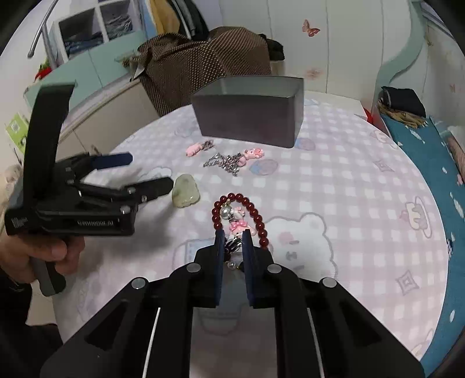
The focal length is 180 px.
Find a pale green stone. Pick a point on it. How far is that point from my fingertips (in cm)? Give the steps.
Where the fingertips would meet: at (233, 238), depth ≈ 12.9 cm
Pale green stone: at (184, 194), depth ≈ 18.6 cm
Ahead = object depth − fingertip depth = 18.6 − 12.9 = 5.7 cm
Right of the fingertips ≈ -5.1 cm
Down from the fingertips ≈ -3.1 cm
Straight-line distance = √(ahead² + right² + down²) = √(5.7² + (-5.1)² + (-3.1)²) = 8.3 cm
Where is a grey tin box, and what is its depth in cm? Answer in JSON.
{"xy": [254, 108], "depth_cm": 19.3}
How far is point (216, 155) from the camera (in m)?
0.229
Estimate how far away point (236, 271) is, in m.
0.130
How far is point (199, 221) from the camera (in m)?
0.167
